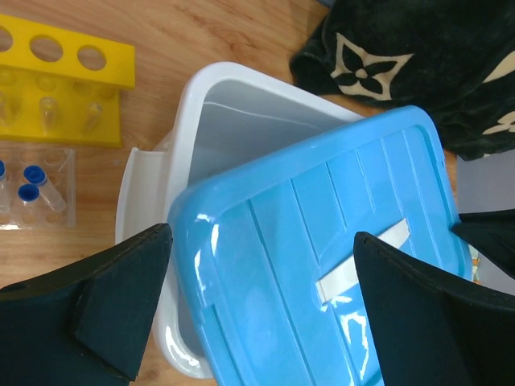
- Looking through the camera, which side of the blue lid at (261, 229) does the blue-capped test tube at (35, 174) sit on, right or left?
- Left.
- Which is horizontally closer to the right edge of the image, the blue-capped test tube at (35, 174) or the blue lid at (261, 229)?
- The blue lid.
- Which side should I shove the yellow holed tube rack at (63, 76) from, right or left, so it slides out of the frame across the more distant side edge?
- Left.
